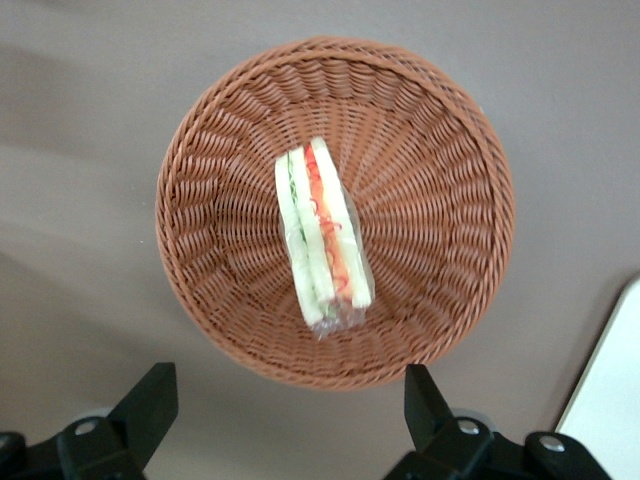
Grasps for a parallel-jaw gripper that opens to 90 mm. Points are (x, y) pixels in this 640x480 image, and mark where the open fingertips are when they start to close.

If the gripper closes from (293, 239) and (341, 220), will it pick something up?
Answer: No

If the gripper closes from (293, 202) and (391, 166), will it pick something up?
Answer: No

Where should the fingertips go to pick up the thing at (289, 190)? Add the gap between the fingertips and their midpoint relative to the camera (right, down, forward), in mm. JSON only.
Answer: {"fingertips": [[271, 246], [364, 212]], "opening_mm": 74, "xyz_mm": [-4, -11, 287]}

